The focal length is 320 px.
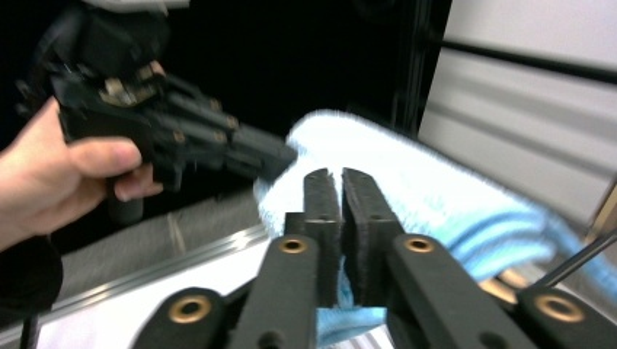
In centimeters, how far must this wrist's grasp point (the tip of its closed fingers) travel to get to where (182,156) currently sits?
9.7

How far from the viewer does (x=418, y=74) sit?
130.2 cm

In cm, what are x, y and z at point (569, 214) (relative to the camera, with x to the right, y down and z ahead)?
(102.0, 15.7, 122.2)

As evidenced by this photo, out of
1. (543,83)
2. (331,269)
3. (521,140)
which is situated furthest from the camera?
(521,140)

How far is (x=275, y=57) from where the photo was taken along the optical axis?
4.024 feet

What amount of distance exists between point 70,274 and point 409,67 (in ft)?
5.276

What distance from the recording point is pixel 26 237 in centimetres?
20.8

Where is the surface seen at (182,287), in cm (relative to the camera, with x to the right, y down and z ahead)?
(-17.6, 15.9, 44.4)

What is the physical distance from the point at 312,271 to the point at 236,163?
139 millimetres

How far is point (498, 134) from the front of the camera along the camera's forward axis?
4.534ft

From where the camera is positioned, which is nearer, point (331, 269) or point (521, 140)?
point (331, 269)

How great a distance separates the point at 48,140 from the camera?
172mm

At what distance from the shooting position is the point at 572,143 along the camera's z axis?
3.724 ft

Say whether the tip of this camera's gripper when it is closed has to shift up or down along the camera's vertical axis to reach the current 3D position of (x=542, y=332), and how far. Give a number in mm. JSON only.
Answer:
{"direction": "down", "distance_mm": 20}

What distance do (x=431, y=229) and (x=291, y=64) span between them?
1256 mm

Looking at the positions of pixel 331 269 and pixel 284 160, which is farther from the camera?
pixel 284 160

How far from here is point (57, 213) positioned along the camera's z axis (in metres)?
0.206

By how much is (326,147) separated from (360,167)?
0.032 meters

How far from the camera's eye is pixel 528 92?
1.216 metres

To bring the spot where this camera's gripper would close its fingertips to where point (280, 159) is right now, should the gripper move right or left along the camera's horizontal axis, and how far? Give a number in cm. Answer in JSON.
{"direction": "left", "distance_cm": 2.5}

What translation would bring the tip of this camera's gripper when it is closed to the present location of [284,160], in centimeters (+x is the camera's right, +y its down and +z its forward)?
(-2.3, -1.5, 7.6)

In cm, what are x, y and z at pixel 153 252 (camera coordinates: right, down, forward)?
(-66.5, 33.7, 135.7)

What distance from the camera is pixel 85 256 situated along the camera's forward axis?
1.338 meters

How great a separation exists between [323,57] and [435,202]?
1.285m

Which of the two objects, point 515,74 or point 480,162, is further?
point 480,162

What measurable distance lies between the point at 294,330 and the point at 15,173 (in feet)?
0.684

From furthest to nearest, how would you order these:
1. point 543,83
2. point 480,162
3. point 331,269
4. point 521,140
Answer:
point 480,162
point 521,140
point 543,83
point 331,269
